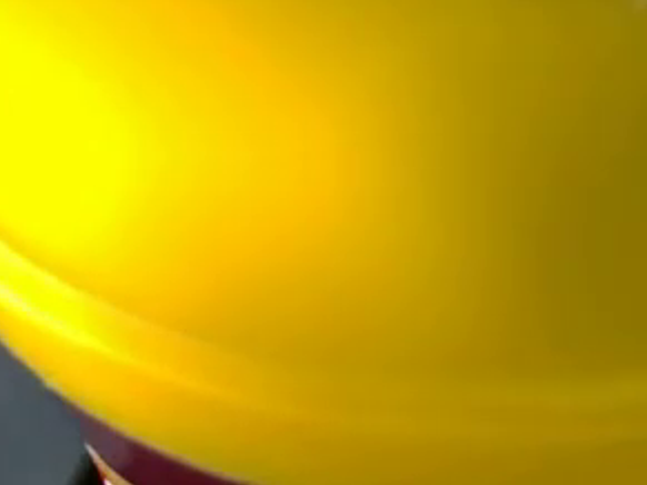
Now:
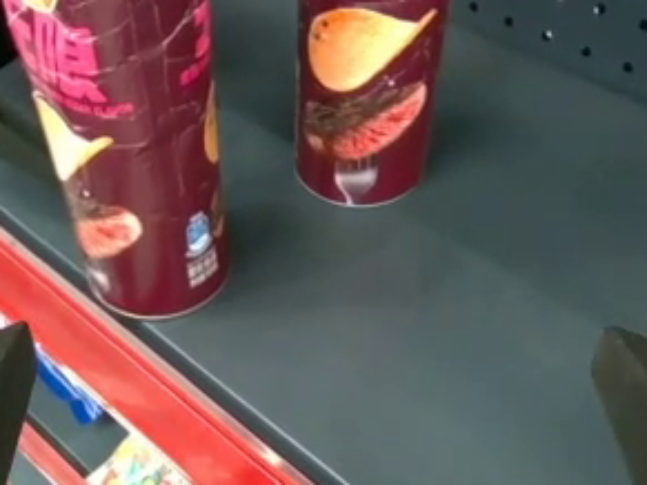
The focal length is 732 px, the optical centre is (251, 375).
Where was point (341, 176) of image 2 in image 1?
out of view
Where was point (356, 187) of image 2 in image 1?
out of view
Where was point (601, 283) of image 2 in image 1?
out of view
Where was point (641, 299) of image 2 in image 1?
out of view
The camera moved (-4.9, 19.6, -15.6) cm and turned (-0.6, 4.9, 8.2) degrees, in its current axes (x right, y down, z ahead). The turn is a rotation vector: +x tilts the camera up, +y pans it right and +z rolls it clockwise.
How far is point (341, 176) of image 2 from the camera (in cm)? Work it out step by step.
Match in image 1: out of view, so can't triangulate
Estimated depth ≈ 33.6 cm
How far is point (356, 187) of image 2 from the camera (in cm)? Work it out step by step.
Match in image 1: out of view, so can't triangulate
Estimated depth ≈ 34.1 cm
